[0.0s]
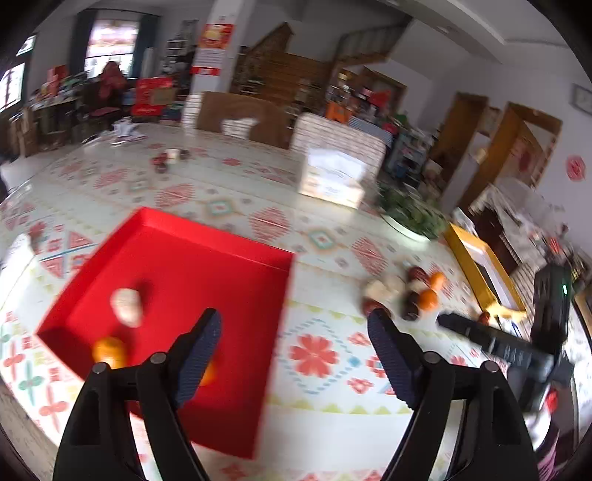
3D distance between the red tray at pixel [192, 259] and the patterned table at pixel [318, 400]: 22 cm.
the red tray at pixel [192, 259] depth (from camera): 27 cm.
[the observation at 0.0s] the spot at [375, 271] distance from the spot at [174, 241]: 32 cm.
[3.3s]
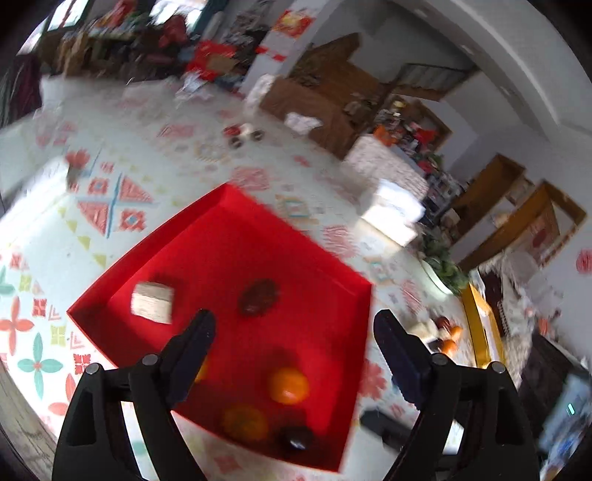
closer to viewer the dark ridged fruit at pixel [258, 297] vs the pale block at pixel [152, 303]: The pale block.
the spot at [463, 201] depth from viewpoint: 311 cm.
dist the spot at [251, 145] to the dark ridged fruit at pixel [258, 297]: 37 cm.
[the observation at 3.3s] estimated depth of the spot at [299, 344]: 21 cm.
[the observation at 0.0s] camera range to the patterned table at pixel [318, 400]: 19 cm.
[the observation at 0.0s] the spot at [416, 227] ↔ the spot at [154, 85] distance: 287 cm.
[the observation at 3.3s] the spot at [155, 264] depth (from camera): 19 cm.
